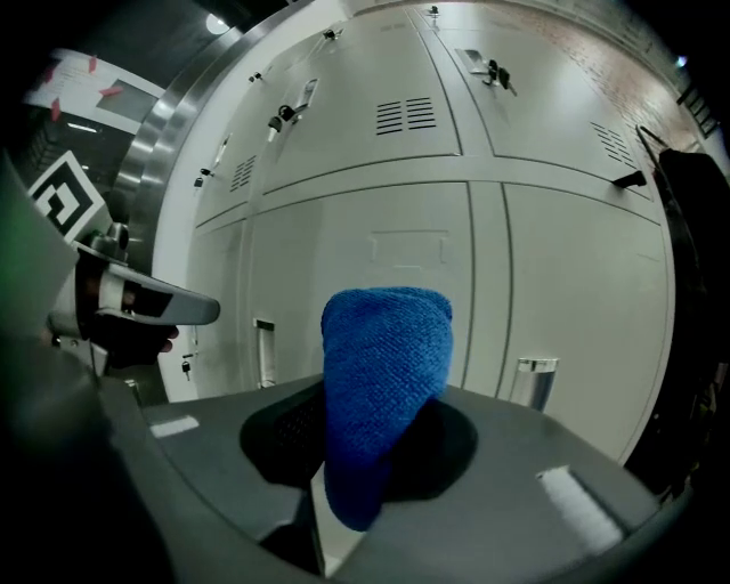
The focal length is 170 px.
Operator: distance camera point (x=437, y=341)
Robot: 64 mm
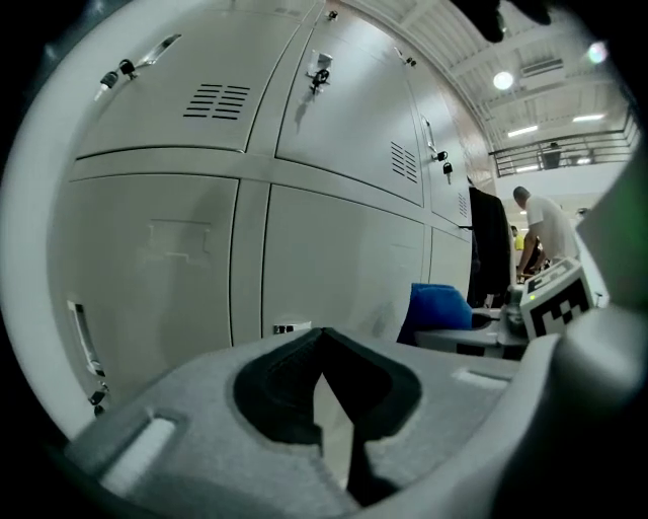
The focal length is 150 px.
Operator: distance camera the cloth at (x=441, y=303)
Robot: 148 mm
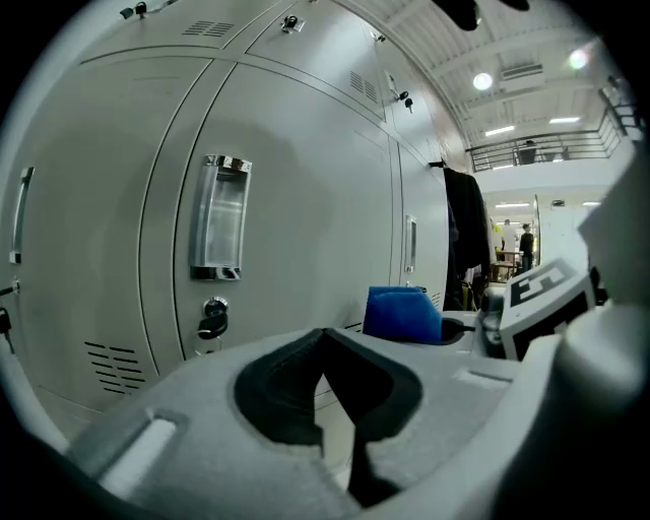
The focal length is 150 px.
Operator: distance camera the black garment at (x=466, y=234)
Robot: 804 mm
